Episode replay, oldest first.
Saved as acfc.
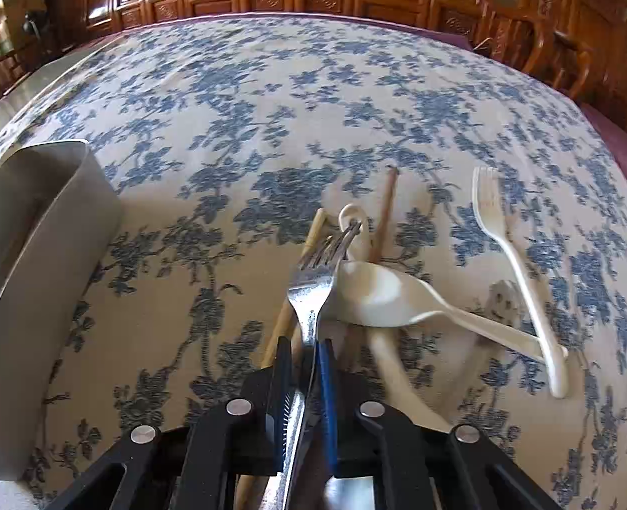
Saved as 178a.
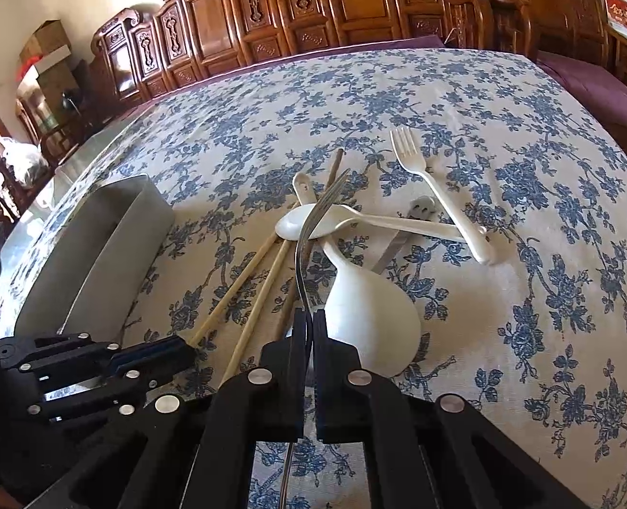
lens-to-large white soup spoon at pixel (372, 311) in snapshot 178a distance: 5.9 inches.
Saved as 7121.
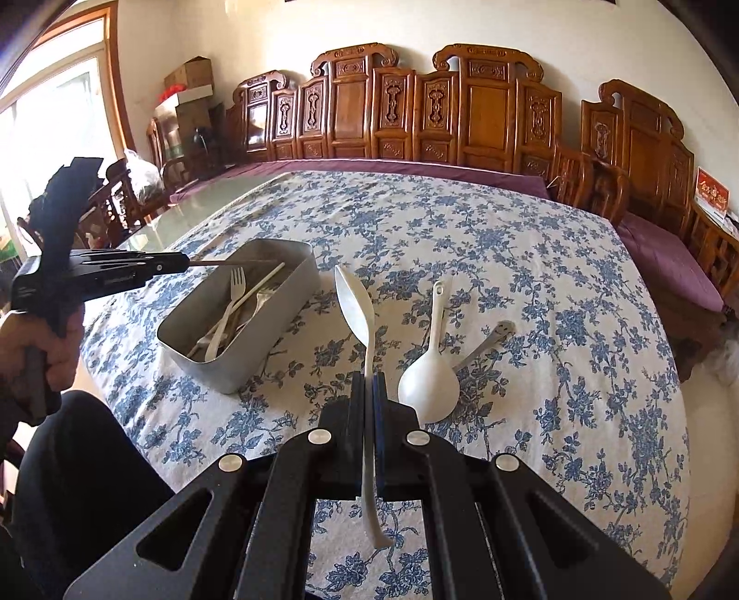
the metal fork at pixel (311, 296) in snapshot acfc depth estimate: 5.1 inches.
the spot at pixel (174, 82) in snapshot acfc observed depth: 11.2 inches.
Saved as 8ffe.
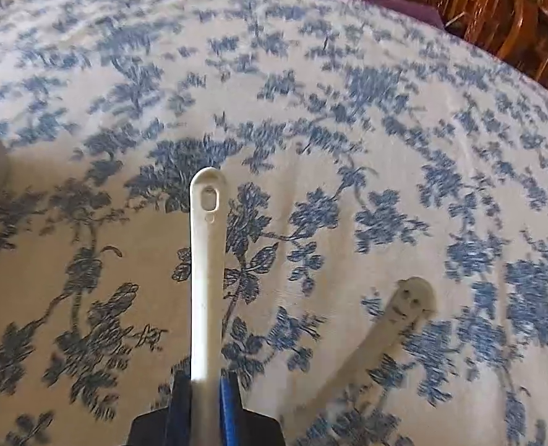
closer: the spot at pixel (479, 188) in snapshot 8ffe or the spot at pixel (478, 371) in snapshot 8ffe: The spot at pixel (478, 371) in snapshot 8ffe.
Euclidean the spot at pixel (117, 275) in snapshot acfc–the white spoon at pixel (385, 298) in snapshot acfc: 5.7 inches.
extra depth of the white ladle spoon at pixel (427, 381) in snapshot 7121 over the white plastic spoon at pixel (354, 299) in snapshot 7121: 2.8 inches.
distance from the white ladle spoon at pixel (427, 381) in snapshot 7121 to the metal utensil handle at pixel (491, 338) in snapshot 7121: 4.3 inches.
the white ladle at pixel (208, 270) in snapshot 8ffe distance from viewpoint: 5.3 inches.
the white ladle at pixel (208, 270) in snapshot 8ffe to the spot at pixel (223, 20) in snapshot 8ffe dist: 13.2 inches.
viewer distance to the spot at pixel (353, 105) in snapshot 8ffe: 11.2 inches.
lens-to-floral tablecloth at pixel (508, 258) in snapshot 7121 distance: 15.5 inches.
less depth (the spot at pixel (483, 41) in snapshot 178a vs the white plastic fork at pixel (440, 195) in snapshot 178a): The white plastic fork at pixel (440, 195) in snapshot 178a.
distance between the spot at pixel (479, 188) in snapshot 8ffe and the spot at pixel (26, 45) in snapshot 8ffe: 17.4 inches.
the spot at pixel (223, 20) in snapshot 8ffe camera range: 14.5 inches.
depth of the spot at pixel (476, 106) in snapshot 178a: 11.5 inches.
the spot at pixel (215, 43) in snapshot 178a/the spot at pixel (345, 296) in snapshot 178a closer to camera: The spot at pixel (345, 296) in snapshot 178a.
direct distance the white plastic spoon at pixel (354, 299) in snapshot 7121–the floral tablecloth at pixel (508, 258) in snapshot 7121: 13.2 inches.
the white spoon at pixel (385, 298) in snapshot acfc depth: 5.0 inches.
